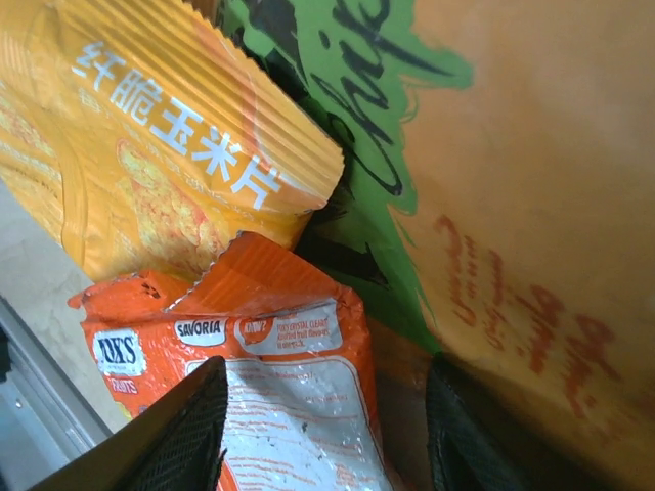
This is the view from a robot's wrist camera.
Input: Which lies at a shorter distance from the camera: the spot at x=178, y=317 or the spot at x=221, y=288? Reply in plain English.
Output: The spot at x=221, y=288 is closer to the camera.
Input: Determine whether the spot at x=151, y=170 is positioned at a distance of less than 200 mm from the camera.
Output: Yes.
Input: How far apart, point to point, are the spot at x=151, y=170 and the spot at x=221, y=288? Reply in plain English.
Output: Looks like 32 mm.
